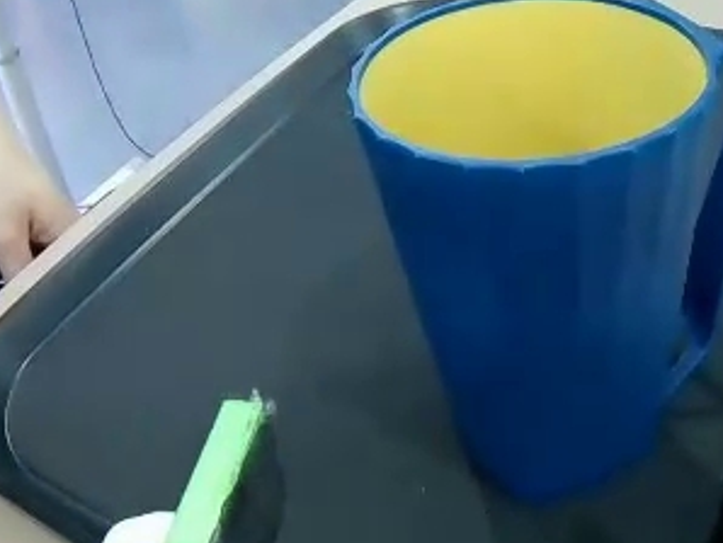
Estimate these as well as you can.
The actual distance between the spot at pixel <289, 398> and the spot at pixel <190, 299> is close to 68 mm.
Measured from the camera, the spot at pixel <479, 381> is 211 mm away.
The Euclidean distance from the spot at pixel <428, 500> to the spot at pixel <156, 3> measures 2889 mm.
The spot at pixel <190, 299> lies at roughly 326 mm from the camera.
Seen from the camera, the spot at pixel <289, 398> lies at a depth of 280 mm.
The distance between the lens and the spot at pixel <156, 3> is 2865 mm.
From the lens, the spot at pixel <49, 309> is about 326 mm away.
The spot at pixel <428, 500> appears at a camera distance of 241 mm.
